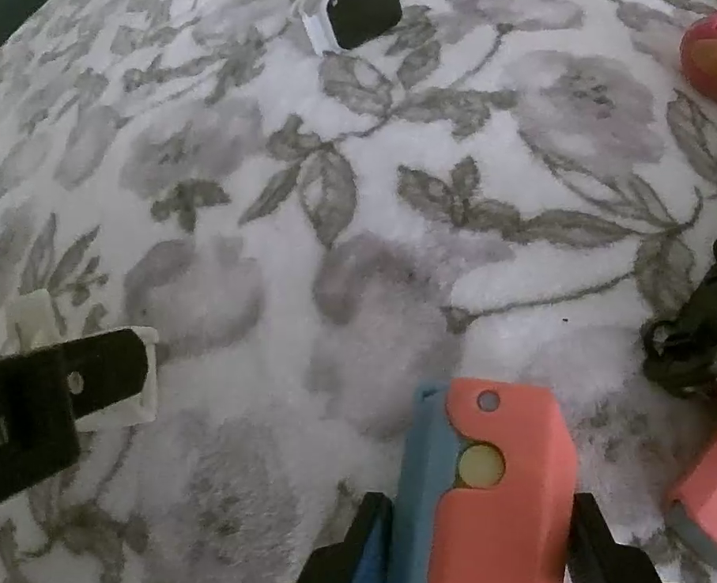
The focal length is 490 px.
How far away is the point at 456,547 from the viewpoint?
0.092 meters

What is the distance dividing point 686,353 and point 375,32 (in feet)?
0.631

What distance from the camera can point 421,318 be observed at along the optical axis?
141 mm

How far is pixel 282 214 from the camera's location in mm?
171

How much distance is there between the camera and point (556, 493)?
0.092 meters

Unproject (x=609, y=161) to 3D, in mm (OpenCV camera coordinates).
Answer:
(86, -50, 153)

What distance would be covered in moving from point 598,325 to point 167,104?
225 millimetres

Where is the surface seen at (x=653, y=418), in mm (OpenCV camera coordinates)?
(80, 33, 112)

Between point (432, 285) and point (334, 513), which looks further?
point (432, 285)

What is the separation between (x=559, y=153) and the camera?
6.24 inches

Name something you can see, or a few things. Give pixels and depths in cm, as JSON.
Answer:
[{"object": "grey-and-white floral fleece blanket", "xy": [322, 201], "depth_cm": 17.0}]

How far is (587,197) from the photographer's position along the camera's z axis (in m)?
0.148

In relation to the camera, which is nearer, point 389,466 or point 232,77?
point 389,466

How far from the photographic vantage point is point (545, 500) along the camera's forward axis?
9.1 centimetres

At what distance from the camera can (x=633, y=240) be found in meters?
0.137

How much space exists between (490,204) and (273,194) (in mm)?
78

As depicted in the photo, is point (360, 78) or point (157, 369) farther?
point (360, 78)

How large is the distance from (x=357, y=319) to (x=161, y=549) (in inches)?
3.77
